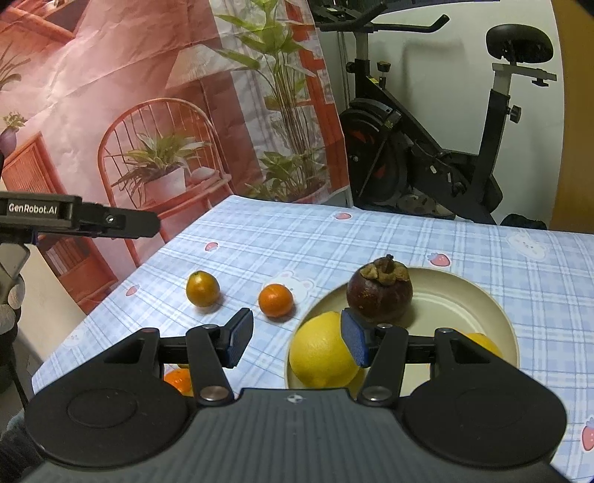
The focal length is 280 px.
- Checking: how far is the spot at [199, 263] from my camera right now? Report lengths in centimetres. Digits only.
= 41.8
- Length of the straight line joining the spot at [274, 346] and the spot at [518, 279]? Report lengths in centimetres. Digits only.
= 27.8
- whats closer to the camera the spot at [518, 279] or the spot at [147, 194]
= spot at [518, 279]
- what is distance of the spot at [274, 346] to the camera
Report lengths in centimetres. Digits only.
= 26.1
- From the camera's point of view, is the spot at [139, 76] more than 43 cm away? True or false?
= True
